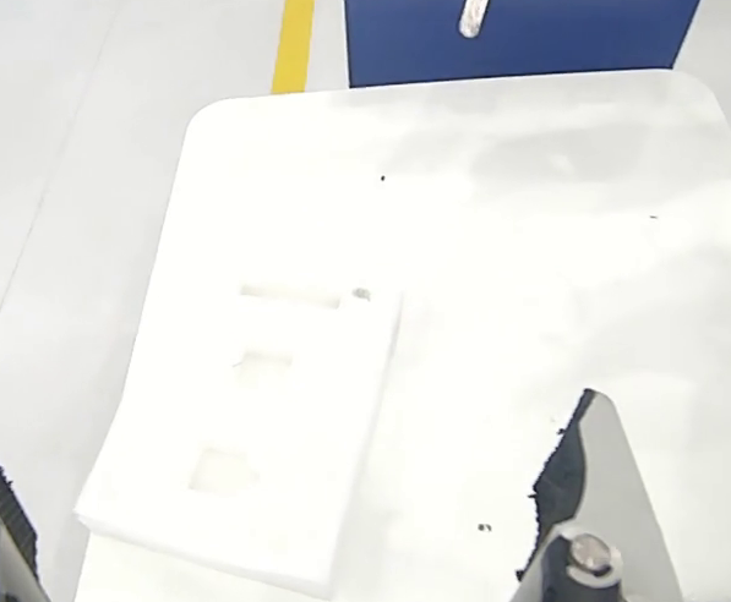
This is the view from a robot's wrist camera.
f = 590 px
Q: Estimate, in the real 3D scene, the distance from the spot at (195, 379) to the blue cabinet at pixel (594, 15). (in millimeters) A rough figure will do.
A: 629
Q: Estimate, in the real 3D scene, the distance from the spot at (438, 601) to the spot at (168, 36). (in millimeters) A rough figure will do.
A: 2017
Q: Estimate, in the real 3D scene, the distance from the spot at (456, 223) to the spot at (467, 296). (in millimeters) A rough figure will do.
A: 91
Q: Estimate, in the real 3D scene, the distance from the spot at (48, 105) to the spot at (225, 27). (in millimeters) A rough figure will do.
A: 627
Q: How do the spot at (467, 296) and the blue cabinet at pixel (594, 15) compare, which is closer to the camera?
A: spot at (467, 296)
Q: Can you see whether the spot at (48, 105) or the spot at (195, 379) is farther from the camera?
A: spot at (48, 105)
